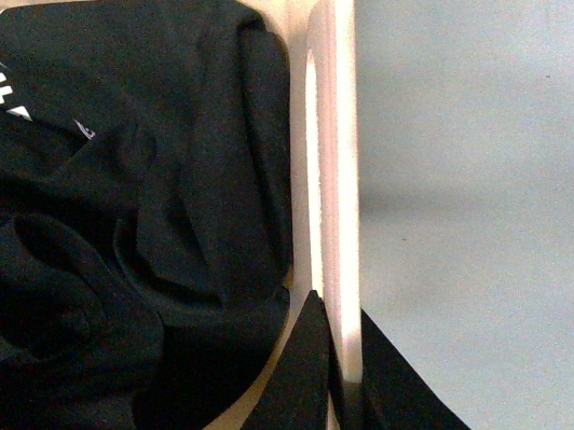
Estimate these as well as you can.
Point [468, 342] sits 31.1 centimetres from the camera.
Point [514, 109] sits 30.5 centimetres from the camera.
Point [509, 280] sits 31.0 centimetres from the camera.
The clothing at [133, 210] sits 24.0 centimetres from the camera.
Point [114, 26] sits 21.4 centimetres from the camera.
Point [296, 349] sits 7.8 centimetres from the camera.
The z-distance from the camera to point [491, 175] is 30.6 centimetres.
The camera is separated from point [472, 111] by 30.4 centimetres.
